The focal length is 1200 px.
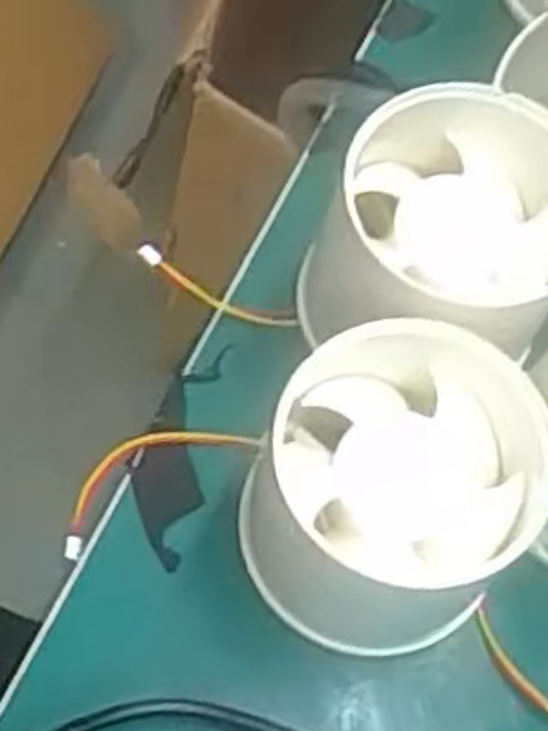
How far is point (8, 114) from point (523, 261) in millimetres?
850

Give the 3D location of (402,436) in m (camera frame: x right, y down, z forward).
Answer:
(0.025, 0.014, 0.234)

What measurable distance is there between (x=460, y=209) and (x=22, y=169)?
0.802 m

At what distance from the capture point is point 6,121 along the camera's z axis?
1027 millimetres

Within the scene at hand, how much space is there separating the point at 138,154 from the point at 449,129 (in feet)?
1.907

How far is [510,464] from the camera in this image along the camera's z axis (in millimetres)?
233

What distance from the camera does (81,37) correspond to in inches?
40.86

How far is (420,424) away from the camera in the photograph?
0.236m

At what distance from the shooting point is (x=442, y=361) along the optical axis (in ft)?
0.788

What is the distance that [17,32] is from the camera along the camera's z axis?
3.518 ft

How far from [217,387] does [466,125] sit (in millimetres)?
80

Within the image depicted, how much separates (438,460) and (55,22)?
36.05 inches

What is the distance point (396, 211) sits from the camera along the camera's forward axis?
0.843 ft

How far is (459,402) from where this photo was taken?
0.238 meters

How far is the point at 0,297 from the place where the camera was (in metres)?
1.062

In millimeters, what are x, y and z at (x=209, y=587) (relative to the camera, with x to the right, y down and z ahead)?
(-14, 48, 261)

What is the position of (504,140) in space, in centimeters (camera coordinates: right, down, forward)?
(4.8, -4.7, 25.9)
